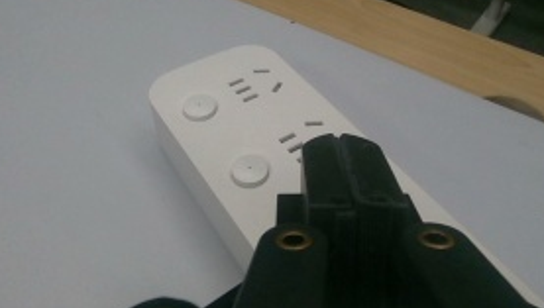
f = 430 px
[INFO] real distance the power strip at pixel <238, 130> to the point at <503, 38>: 1539 millimeters
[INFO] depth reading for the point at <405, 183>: 163 millimeters
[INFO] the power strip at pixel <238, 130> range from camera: 181 millimeters
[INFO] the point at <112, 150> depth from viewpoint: 216 millimeters
